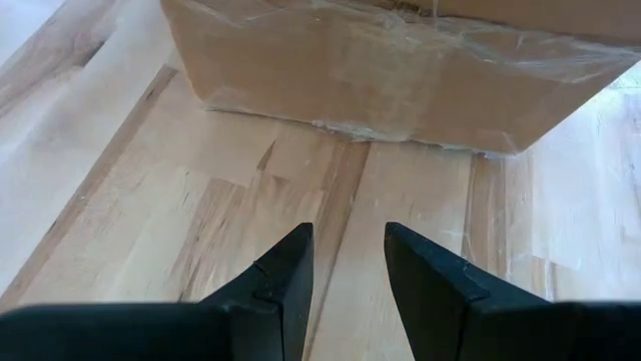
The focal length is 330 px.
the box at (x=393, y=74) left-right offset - 23 mm to the right.
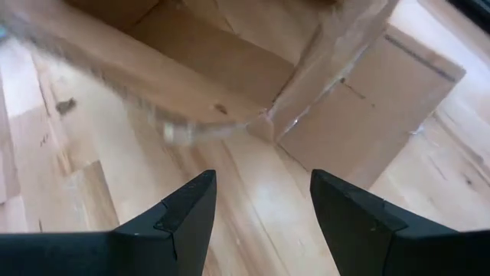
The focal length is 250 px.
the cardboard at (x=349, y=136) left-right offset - 108 mm to the right.
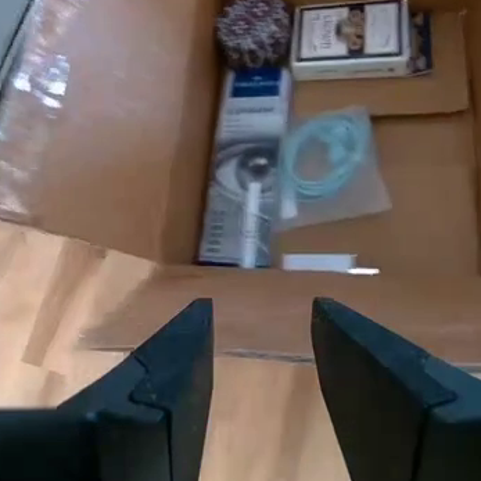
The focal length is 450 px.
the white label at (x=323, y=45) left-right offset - 66 mm to the right.
